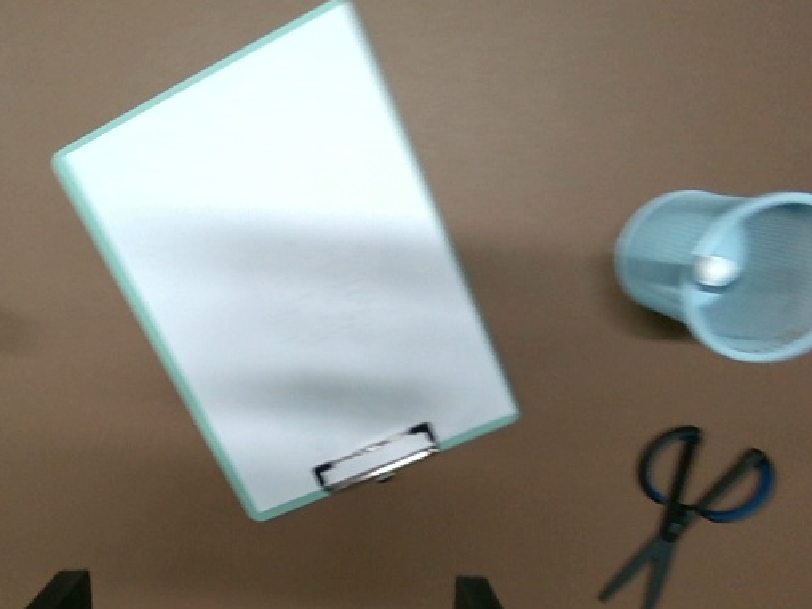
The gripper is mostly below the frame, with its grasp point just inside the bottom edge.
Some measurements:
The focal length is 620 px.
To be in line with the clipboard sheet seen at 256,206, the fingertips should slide 2.9 cm left.
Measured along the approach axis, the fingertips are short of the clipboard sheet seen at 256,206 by 27.7 cm.
